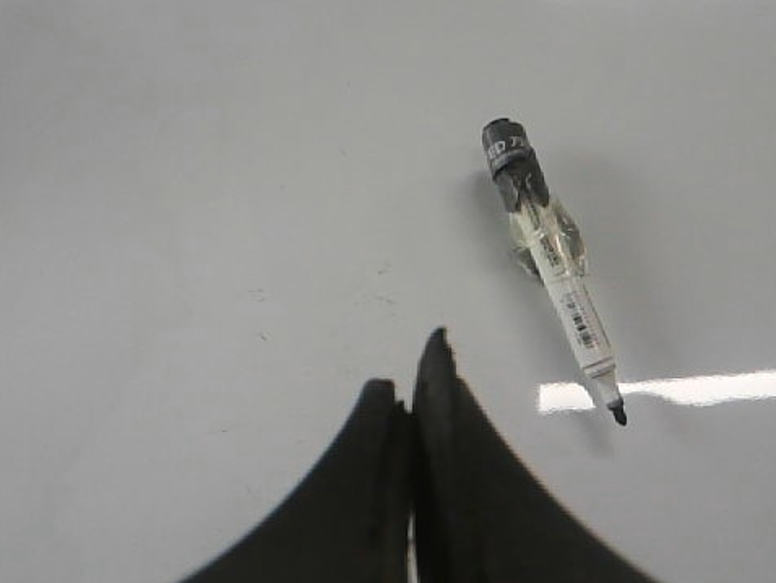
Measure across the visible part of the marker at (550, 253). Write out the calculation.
Physical size ≈ 12.7 cm
Endpoints: (506, 119), (601, 404)
Size in the image = √((601 − 506)² + (404 − 119)²) = 300 px
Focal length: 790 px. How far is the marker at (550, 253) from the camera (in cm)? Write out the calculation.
Depth = focal length × physical size ÷ size in the image = 790 × 12.7 ÷ 300 = 33.4 cm
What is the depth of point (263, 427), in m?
0.346
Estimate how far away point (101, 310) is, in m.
0.364
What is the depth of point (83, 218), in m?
0.376
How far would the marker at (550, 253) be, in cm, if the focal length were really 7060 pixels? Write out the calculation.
Depth = focal length × physical size ÷ size in the image = 7060 × 12.7 ÷ 300 = 298.9 cm
